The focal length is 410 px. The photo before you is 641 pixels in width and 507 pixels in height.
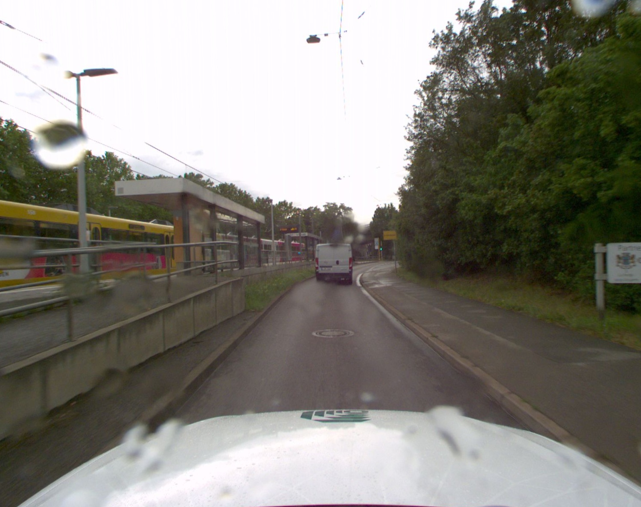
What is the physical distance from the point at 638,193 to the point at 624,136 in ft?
5.91

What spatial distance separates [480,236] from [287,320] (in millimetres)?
8129

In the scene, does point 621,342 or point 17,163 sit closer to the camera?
point 621,342

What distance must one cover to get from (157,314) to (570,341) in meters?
5.98

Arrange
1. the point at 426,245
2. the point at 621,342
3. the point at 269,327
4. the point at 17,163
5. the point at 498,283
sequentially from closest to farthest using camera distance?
the point at 621,342 < the point at 269,327 < the point at 498,283 < the point at 426,245 < the point at 17,163

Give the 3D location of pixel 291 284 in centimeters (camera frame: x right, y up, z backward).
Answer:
(-139, -146, -1983)

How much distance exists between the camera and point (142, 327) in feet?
17.8

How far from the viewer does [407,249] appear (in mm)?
26494

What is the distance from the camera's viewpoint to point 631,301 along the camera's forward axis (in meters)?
7.97

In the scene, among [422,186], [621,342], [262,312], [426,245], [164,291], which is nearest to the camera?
[621,342]

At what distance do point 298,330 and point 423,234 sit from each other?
1353cm

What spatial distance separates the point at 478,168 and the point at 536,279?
423 centimetres

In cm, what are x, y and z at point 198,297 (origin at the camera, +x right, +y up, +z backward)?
(-219, -78, -747)

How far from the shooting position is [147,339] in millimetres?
5504

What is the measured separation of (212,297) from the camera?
824 centimetres

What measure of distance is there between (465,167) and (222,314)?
31.8ft

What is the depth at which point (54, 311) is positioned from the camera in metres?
6.23

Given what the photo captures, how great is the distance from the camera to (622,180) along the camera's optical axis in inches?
284

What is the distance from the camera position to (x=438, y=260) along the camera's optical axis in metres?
19.3

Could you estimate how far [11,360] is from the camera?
3542mm

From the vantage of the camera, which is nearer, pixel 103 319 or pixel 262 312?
pixel 103 319

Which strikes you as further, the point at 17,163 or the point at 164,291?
the point at 17,163

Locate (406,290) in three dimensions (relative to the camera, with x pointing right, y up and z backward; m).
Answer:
(3.36, -1.41, -16.02)
